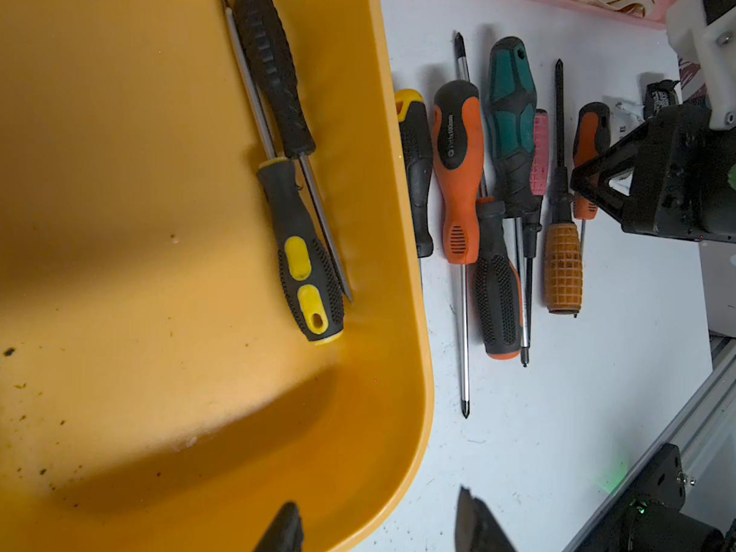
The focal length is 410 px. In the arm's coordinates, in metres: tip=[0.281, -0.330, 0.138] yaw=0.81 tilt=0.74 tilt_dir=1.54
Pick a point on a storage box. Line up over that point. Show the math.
Storage box: pixel (53, 245)
Where the gripper would land: (239, 400)
Error right in the image ≈ -0.068 m
Error up in the image ≈ 0.066 m
Image right, in the arm's axes = (cos(yaw), sin(yaw)) = (cos(0.81), sin(0.81)) = (0.689, 0.724)
Image up, in the arm's axes = (-sin(yaw), cos(yaw)) = (-0.724, 0.689)
Move = error right × image right + error up × image up = -0.068 × (0.689, 0.724) + 0.066 × (-0.724, 0.689) = (-0.095, -0.004) m
Target = tip + move = (0.281, -0.330) + (-0.095, -0.004) = (0.186, -0.334) m
Length of the move = √((-0.095)² + (-0.004)²) = 0.095 m
Lined up before moving (within 0.02 m)? 0.095 ≥ 0.02, so no
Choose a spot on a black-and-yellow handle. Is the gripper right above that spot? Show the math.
Black-and-yellow handle: pixel (307, 269)
Where the gripper would land: (239, 400)
Error right in the image ≈ 0.025 m
Error up in the image ≈ 0.058 m
Image right, in the arm's axes = (cos(yaw), sin(yaw)) = (cos(0.81), sin(0.81)) = (0.689, 0.724)
Image up, in the arm's axes = (-sin(yaw), cos(yaw)) = (-0.724, 0.689)
Move = error right × image right + error up × image up = 0.025 × (0.689, 0.724) + 0.058 × (-0.724, 0.689) = (-0.025, 0.058) m
Target = tip + move = (0.281, -0.330) + (-0.025, 0.058) = (0.256, -0.272) m
Length of the move = √((-0.025)² + 0.058²) = 0.063 m
Lined up (within 0.02 m)? 0.063 ≥ 0.02, so no
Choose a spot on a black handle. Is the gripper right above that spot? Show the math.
Black handle: pixel (271, 63)
Where the gripper would land: (239, 400)
Error right in the image ≈ 0.010 m
Error up in the image ≈ 0.143 m
Image right, in the arm's axes = (cos(yaw), sin(yaw)) = (cos(0.81), sin(0.81)) = (0.689, 0.724)
Image up, in the arm's axes = (-sin(yaw), cos(yaw)) = (-0.724, 0.689)
Move = error right × image right + error up × image up = 0.010 × (0.689, 0.724) + 0.143 × (-0.724, 0.689) = (-0.097, 0.106) m
Target = tip + move = (0.281, -0.330) + (-0.097, 0.106) = (0.184, -0.224) m
Length of the move = √((-0.097)² + 0.106²) = 0.144 m
Lined up (within 0.02 m)? 0.144 ≥ 0.02, so no
